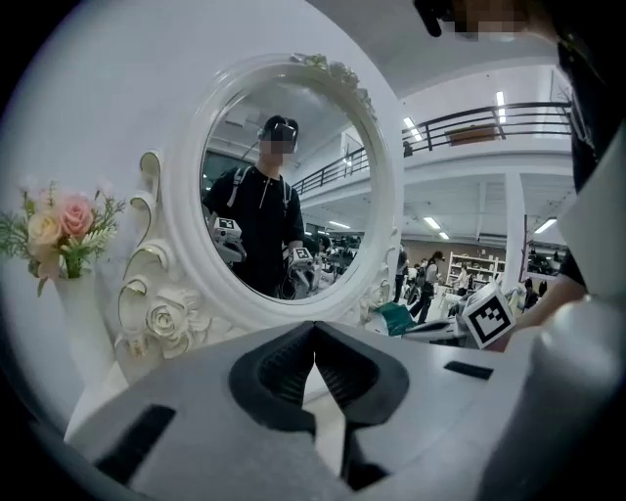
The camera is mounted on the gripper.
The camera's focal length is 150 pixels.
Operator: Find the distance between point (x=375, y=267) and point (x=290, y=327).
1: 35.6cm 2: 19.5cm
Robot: 1
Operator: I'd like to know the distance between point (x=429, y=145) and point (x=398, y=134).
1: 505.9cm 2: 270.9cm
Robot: 2
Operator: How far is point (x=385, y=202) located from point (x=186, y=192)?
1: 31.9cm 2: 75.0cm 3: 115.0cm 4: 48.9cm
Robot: 4
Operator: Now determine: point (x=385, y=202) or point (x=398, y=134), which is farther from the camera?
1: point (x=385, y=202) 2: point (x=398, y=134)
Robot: 2
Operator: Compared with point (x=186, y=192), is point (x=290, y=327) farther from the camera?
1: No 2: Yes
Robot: 1
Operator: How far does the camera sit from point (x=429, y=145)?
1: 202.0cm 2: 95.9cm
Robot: 1
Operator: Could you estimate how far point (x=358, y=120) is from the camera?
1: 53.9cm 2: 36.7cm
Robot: 2
